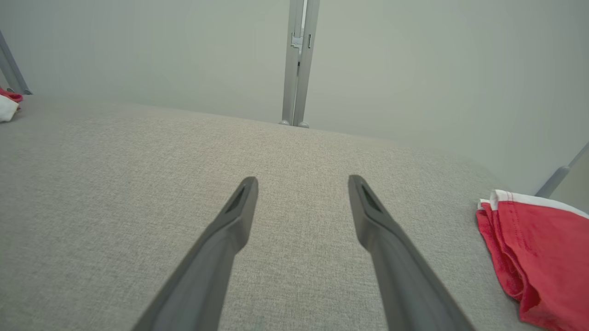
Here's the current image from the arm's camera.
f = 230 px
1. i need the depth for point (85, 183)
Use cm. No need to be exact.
24 cm.
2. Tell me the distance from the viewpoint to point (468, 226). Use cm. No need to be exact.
27 cm.
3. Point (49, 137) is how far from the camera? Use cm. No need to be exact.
31 cm.
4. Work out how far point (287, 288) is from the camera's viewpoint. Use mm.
182 mm.
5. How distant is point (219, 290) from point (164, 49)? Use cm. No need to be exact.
83 cm.
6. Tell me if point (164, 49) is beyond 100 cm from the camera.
Nope.
